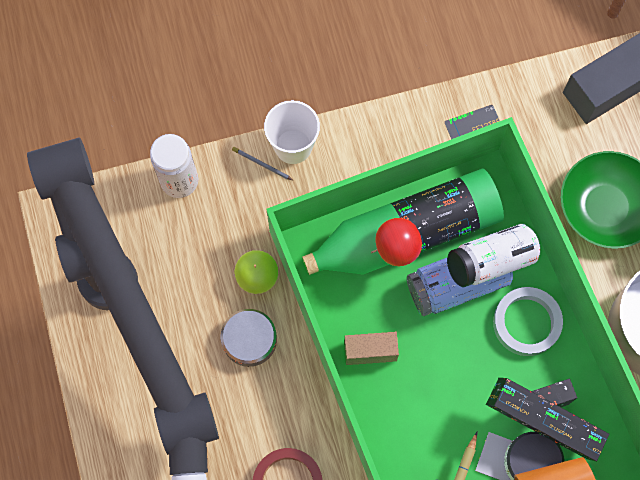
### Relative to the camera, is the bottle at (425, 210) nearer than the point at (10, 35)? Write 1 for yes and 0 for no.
1

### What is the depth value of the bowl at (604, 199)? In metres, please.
1.96

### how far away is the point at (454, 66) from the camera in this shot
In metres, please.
2.97

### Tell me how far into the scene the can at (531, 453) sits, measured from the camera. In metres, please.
1.81

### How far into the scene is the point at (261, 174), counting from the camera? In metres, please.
1.98

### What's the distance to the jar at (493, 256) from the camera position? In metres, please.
1.79

